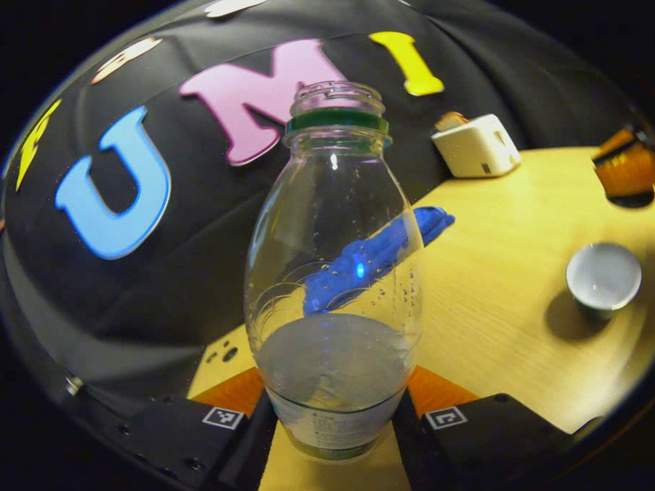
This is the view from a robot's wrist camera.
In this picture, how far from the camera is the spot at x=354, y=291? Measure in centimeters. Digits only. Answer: 6.1
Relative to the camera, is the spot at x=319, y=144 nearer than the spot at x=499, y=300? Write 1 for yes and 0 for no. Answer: 1
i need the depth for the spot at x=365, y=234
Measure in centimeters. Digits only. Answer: 6.2
